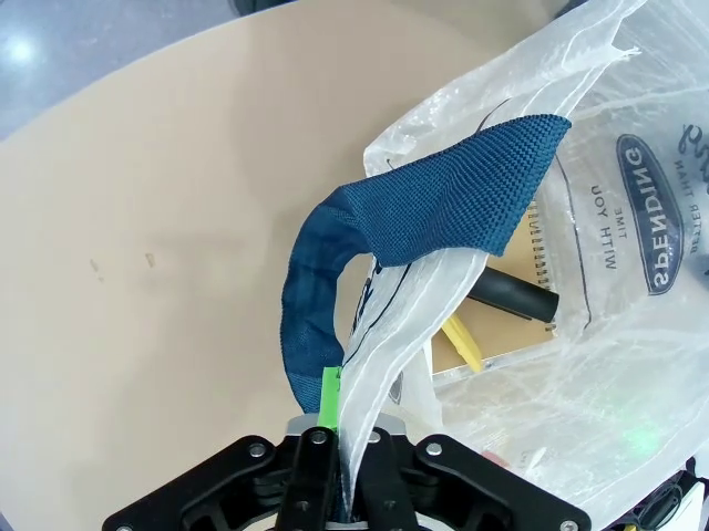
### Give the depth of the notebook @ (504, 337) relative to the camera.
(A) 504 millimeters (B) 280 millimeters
B

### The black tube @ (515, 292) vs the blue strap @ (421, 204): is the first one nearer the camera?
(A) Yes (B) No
B

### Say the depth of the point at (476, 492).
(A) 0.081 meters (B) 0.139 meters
A

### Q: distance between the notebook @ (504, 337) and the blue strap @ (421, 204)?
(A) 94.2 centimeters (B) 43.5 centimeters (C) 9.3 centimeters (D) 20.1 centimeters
D

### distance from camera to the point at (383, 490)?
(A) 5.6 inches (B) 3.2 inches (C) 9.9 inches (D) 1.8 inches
B

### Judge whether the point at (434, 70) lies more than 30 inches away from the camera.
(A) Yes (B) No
B

